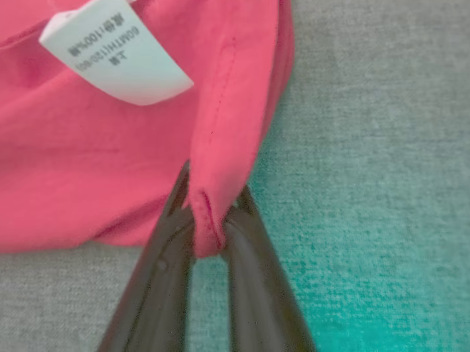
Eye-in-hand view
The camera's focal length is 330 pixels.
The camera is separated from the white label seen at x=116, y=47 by 9 centimeters.
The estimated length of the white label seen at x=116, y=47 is 3 centimeters.
